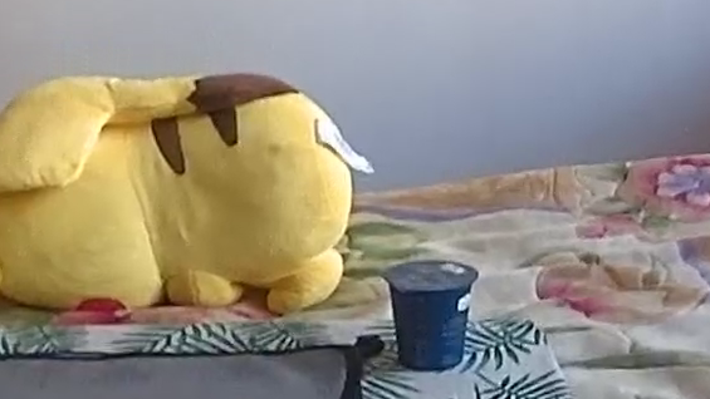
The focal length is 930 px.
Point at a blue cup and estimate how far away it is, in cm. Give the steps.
Location: (430, 294)
Edge pixels: (431, 261), (431, 370)
Apparent span = 370 - 261 = 109 px
Physical span ≈ 7.8 cm
Depth = focal length · physical span / apparent span = 930 · 7.8 / 109 = 66.6 cm
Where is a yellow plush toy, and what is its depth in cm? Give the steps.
Location: (200, 192)
Edge pixels: (97, 78), (106, 297)
Apparent span = √((106 - 97)² + (297 - 78)²) = 219 px
Physical span ≈ 21.0 cm
Depth = focal length · physical span / apparent span = 930 · 21.0 / 219 = 89.2 cm
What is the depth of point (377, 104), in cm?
182.3
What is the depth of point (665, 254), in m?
0.889
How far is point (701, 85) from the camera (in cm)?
173.1
